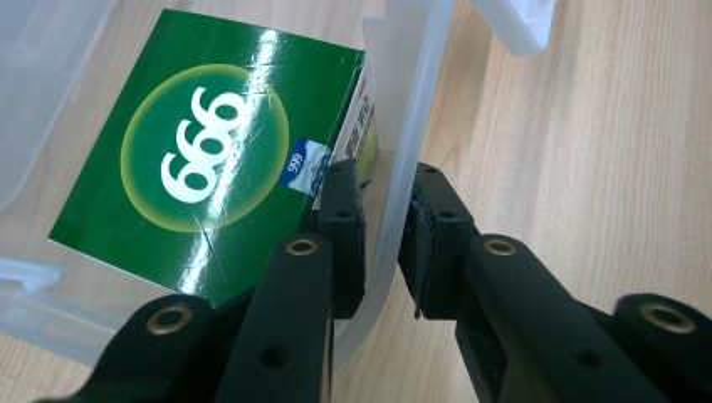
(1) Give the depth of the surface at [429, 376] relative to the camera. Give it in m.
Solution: About 0.158 metres from the camera.
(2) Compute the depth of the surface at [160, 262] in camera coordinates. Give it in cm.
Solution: 10.0 centimetres.
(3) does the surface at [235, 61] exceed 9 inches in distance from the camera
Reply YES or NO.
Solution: NO
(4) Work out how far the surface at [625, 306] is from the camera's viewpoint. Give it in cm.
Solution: Close to 6.1 centimetres.
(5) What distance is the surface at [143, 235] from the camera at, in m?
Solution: I'd say 0.102 metres.
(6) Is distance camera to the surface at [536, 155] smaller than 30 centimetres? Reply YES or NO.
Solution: YES
